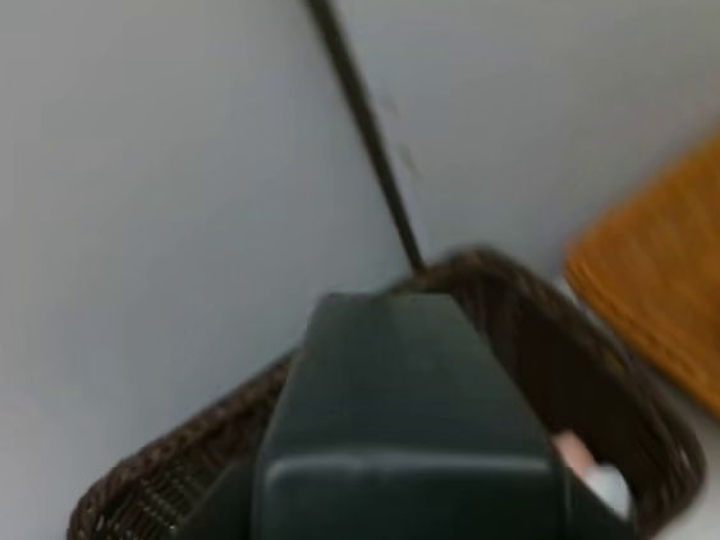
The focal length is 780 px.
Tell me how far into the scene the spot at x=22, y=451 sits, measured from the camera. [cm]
That's 46.1 cm.
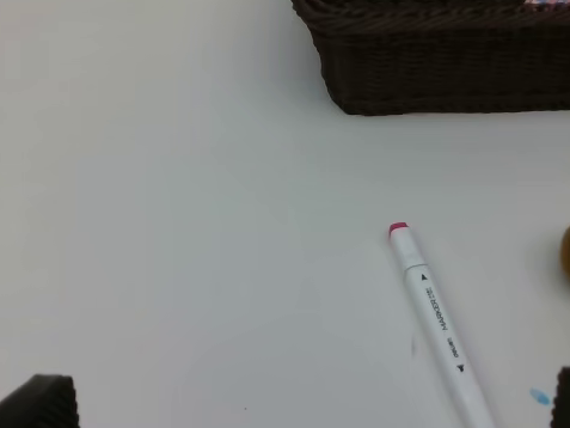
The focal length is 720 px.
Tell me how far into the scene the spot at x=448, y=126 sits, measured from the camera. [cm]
That's 54.5 cm.
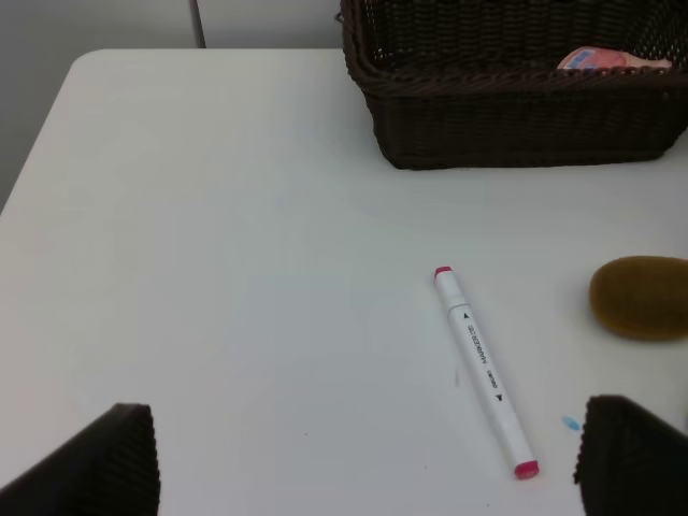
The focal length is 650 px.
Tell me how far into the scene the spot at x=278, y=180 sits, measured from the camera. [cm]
That's 54.7 cm.
